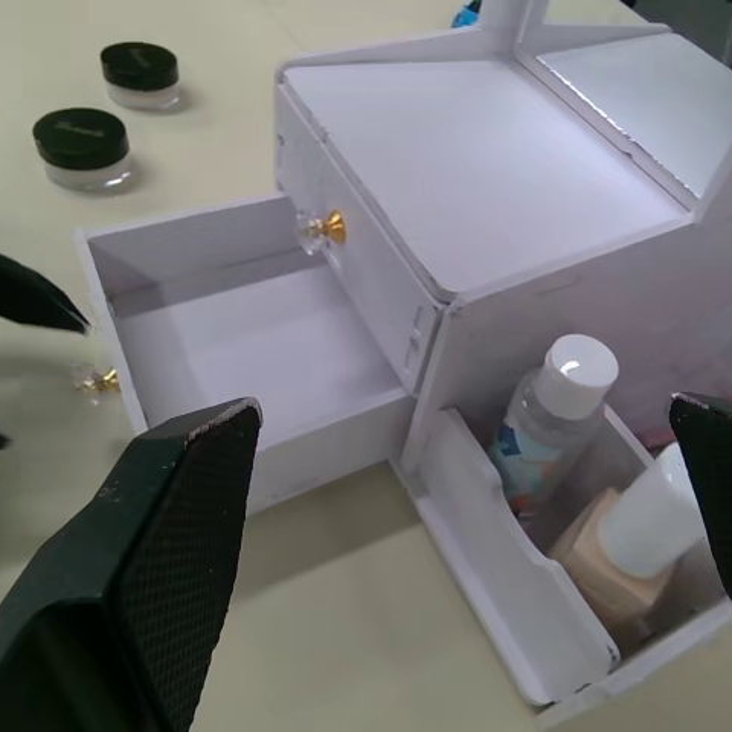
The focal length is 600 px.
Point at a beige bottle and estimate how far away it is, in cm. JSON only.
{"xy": [619, 552], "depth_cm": 19.0}
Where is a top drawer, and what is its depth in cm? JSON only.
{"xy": [397, 308], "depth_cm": 22.0}
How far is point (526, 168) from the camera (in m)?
0.24
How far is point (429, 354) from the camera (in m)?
0.21
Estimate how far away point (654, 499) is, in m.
0.17
